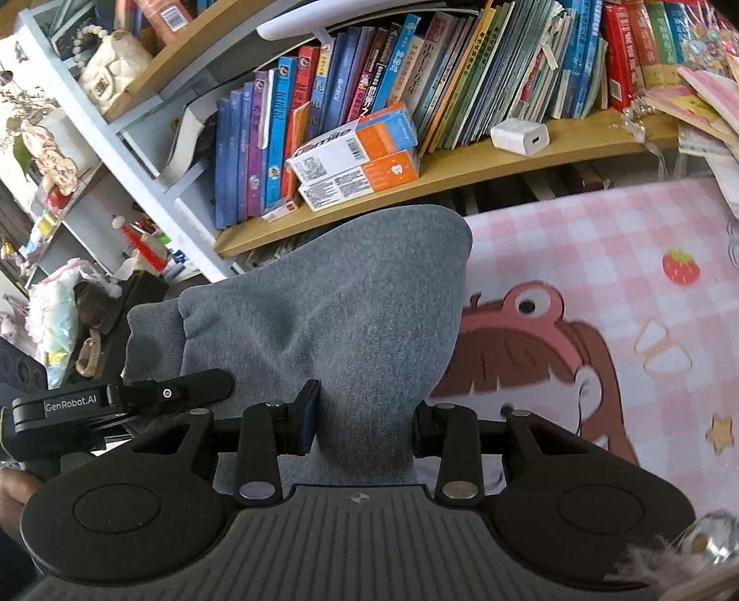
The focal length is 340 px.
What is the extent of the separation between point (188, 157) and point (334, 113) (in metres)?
0.211

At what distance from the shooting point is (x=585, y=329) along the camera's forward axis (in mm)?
206

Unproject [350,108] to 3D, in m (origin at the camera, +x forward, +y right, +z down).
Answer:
(0.365, -0.007, -0.238)

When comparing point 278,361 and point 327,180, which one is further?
point 327,180

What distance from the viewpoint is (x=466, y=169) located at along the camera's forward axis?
0.338 m

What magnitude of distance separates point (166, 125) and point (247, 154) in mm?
204

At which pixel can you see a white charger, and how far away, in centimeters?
(520,135), 28.8 centimeters

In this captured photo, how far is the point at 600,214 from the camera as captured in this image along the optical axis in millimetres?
259

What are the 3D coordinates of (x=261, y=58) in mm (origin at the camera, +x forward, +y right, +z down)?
(473, -168, -436)

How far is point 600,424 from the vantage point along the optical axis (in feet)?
0.533

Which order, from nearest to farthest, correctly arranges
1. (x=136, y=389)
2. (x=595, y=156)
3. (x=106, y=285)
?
(x=136, y=389)
(x=595, y=156)
(x=106, y=285)

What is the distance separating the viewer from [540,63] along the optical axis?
26.8 centimetres

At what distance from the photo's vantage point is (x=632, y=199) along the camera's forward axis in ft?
0.815

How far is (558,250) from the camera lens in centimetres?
26.1

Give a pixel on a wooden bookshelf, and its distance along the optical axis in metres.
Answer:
(509, 162), 0.312 metres

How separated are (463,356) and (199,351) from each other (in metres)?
0.180

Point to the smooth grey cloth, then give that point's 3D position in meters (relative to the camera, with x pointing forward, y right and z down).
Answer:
[350,314], at (0.137, -0.002, 0.003)

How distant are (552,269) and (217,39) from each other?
478 millimetres

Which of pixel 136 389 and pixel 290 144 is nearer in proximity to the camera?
pixel 136 389

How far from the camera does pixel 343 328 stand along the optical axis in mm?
135

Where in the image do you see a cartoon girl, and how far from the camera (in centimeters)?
(555, 359), 20.6 centimeters
